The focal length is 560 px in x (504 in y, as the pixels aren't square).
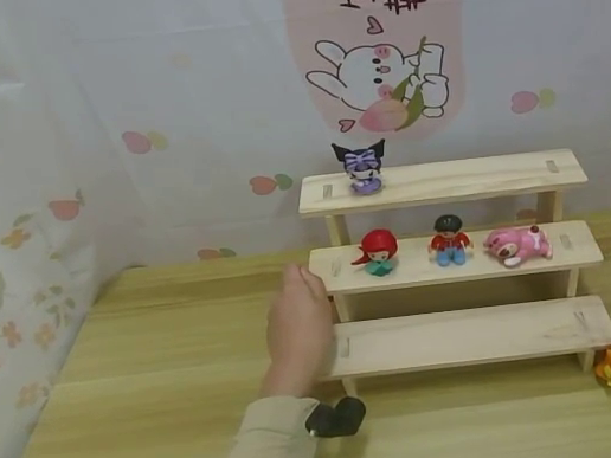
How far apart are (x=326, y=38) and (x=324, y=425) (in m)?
0.391

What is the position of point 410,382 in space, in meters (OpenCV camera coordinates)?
(0.106, 0.169, 0.563)

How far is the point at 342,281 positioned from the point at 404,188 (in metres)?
0.123

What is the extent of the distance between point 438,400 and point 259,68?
40.9 centimetres

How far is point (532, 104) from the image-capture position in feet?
1.874

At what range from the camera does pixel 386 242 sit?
0.539 meters

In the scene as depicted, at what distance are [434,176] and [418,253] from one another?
0.307 feet

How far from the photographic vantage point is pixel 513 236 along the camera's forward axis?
52.6cm

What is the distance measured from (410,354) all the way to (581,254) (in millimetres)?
205

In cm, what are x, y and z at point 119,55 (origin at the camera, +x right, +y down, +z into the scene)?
(-17.6, -18.6, 56.4)

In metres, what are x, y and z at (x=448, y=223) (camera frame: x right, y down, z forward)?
(0.137, -0.005, 0.526)

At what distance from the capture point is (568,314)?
1.778ft

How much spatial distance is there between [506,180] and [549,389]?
233mm

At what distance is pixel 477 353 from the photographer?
539mm

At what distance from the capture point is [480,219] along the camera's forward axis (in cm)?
73.1

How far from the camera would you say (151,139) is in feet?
2.119

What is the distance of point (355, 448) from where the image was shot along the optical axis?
54.6 centimetres

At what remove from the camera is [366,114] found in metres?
0.604
